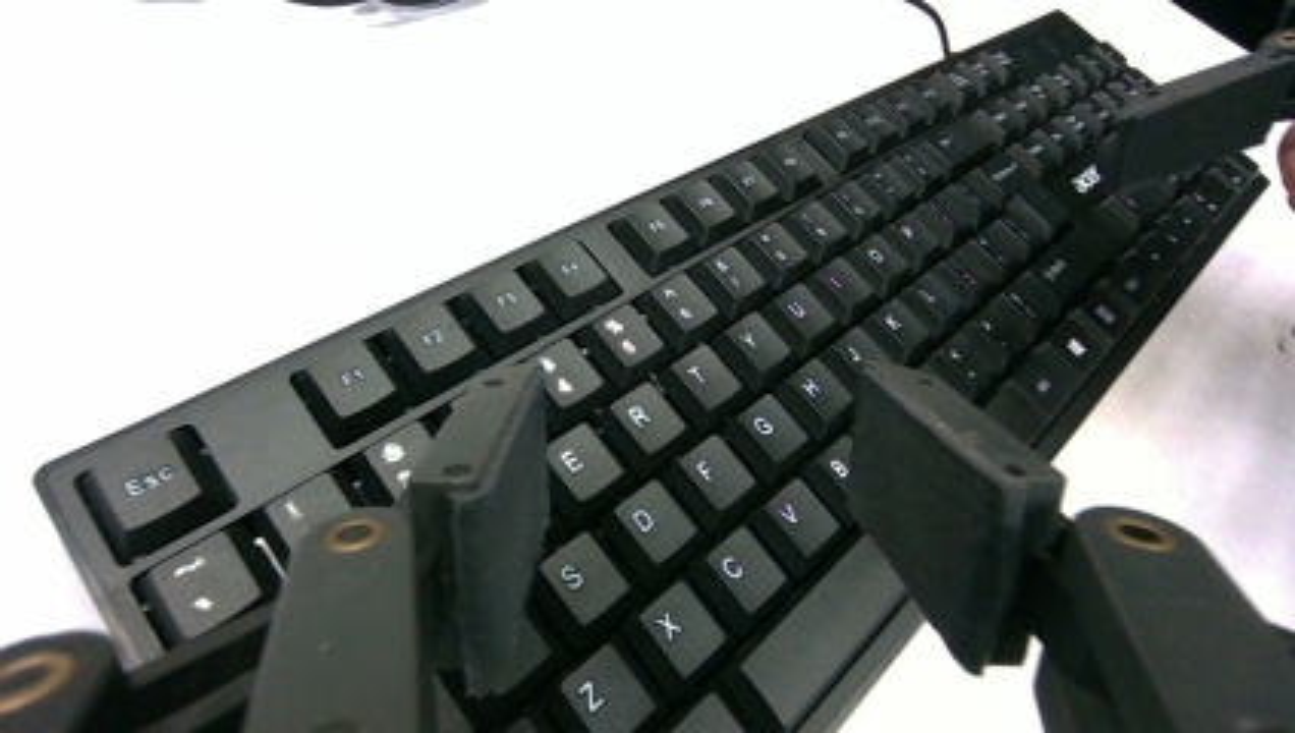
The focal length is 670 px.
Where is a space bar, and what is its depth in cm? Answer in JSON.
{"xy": [789, 673], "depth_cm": 13.1}
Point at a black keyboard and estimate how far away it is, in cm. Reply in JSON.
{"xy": [878, 236], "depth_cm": 20.0}
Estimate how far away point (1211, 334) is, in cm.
25.6
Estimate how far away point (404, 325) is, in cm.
14.3
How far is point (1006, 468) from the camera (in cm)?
7.3
